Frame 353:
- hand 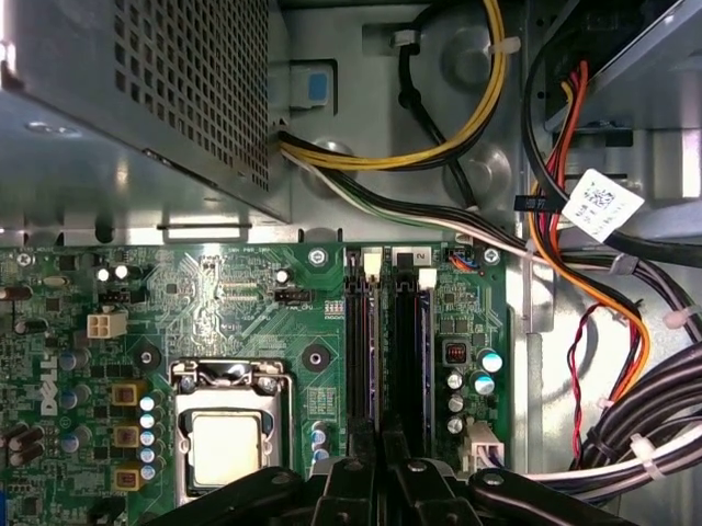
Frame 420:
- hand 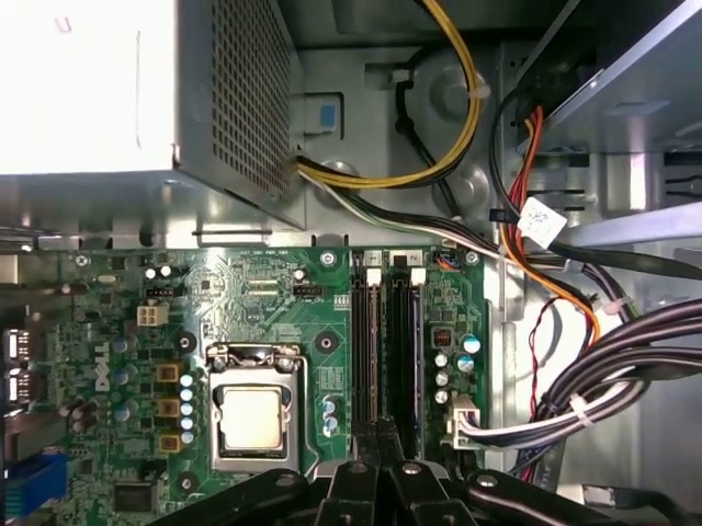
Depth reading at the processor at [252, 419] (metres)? 0.220 meters
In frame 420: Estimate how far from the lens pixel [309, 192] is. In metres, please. 0.234 meters
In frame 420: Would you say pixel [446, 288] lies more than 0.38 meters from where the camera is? Nope
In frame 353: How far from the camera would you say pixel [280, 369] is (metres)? 0.185 meters
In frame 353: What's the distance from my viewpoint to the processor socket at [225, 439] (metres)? 0.182 meters
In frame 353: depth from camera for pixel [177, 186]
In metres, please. 0.103 meters
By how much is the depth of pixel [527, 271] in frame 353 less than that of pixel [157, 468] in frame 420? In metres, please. 0.042 meters
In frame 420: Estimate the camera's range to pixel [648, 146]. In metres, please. 0.206 meters
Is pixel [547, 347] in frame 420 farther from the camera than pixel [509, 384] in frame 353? Yep
